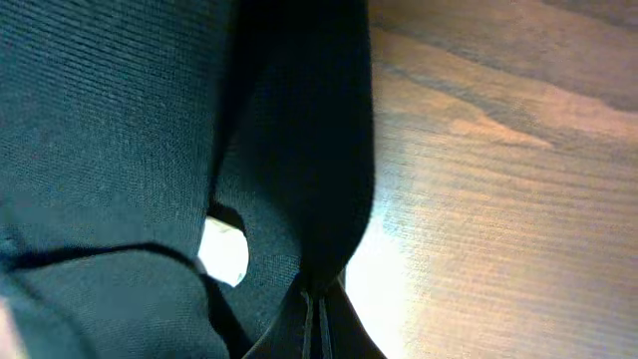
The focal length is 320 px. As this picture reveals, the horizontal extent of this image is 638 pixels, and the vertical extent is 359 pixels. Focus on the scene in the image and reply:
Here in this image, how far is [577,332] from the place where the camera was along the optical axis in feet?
0.573

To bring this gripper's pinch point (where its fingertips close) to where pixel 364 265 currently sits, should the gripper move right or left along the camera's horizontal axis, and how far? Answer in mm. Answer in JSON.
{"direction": "right", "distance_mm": 26}

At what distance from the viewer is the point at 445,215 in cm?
15.5

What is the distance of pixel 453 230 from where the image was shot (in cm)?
15.8

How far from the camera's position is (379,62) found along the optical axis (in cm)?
13.0

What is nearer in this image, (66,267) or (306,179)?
(306,179)

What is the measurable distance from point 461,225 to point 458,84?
6.8cm

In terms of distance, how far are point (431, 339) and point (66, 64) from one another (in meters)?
0.232

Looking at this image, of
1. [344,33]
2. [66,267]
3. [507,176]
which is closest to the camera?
[344,33]

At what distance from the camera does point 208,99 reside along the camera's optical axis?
0.445 feet

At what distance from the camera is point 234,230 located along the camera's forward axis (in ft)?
0.514

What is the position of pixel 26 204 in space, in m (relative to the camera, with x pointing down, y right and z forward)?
(0.014, -0.151, 0.167)

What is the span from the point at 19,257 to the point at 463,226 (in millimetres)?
244

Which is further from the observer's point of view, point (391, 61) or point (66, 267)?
point (66, 267)

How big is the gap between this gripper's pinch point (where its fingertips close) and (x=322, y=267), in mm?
59

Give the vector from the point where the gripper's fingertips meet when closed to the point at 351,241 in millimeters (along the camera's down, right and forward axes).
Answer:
(-5, 17, 57)

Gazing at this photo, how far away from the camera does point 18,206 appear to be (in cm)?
16.9

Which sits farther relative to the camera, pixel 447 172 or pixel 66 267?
pixel 66 267

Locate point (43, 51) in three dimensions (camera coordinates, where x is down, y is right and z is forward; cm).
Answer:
(-5.3, -11.5, 13.5)

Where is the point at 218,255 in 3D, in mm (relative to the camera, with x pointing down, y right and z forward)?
(40, -49, 164)

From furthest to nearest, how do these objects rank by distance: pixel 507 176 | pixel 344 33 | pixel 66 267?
pixel 66 267, pixel 507 176, pixel 344 33

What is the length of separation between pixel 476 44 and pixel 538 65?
2.6cm

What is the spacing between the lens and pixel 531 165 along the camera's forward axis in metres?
0.140

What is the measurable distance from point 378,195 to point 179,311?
0.130 meters

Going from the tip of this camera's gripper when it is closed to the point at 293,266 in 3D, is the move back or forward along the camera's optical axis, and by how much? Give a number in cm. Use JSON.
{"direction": "forward", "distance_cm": 5.7}

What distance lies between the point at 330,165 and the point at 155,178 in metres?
0.082

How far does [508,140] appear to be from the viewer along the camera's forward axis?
5.38 inches
